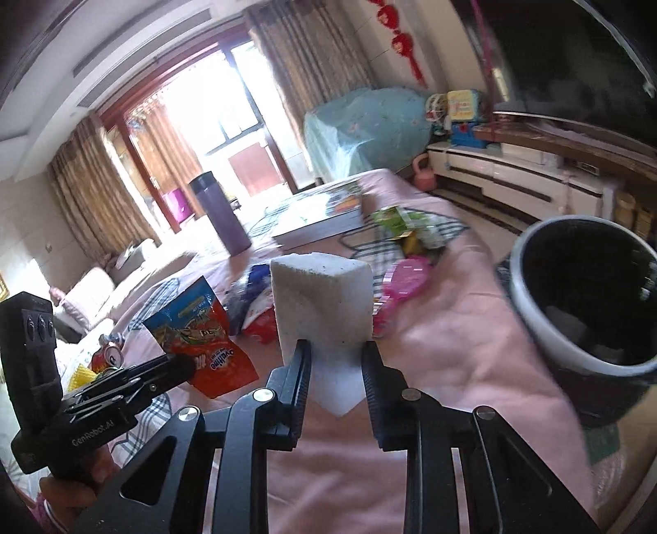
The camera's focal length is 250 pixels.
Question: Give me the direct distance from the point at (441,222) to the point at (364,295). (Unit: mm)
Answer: Approximately 257 mm.

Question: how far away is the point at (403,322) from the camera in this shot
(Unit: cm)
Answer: Roughly 22.2 cm.

